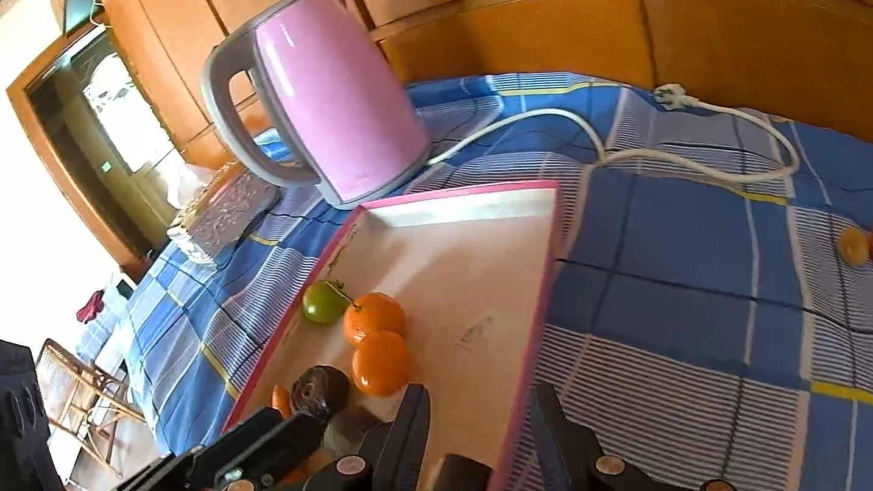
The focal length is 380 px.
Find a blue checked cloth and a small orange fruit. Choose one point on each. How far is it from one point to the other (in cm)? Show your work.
Blue checked cloth: at (712, 337), depth ≈ 18.1 cm
Small orange fruit: at (381, 359), depth ≈ 20.1 cm
Difference across the image ≈ 18.6 cm
Depth difference = 20.1 - 18.1 = 2.0 cm
Distance = √(difference across the image² + depth difference²) = √(18.6² + 2.0²) = 18.7 cm
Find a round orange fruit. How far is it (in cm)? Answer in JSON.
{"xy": [370, 312], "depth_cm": 22.2}
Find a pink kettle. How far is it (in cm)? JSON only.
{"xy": [333, 97], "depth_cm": 30.0}
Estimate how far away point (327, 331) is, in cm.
26.7
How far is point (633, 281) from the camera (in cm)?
22.1
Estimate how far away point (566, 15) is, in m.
0.327
